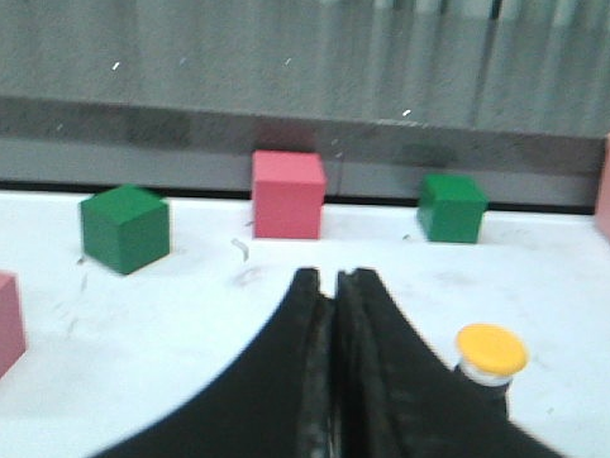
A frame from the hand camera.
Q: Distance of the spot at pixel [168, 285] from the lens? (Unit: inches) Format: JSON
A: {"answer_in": 19.0}
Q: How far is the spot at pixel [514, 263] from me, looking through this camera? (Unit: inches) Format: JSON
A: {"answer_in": 21.8}
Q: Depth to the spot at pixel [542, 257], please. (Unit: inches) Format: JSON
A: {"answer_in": 22.3}
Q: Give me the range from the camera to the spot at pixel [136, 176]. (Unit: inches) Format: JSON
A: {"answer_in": 23.3}
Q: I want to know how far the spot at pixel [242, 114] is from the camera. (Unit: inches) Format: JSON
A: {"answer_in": 22.0}
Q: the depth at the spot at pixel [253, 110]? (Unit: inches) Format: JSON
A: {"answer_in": 22.2}
